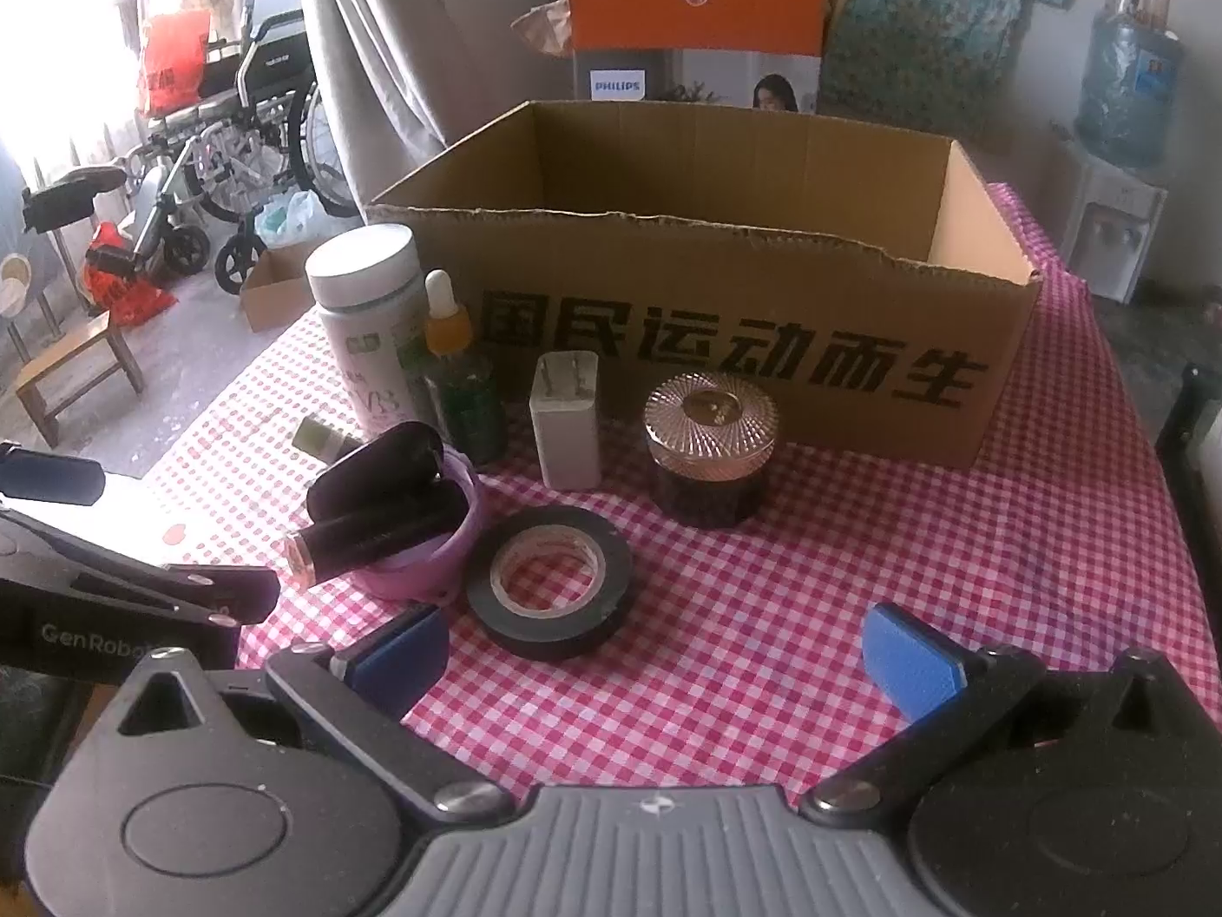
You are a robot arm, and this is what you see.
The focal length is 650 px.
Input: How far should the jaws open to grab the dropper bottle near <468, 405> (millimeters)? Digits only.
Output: 29
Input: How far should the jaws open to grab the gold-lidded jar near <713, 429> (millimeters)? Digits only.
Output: 49
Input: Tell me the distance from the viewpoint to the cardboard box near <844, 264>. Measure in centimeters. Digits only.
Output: 23.7
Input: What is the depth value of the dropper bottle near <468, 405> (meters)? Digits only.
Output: 0.276
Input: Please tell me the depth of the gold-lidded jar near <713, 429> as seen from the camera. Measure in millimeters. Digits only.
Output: 255
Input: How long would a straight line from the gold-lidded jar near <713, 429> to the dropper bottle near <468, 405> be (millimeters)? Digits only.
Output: 107
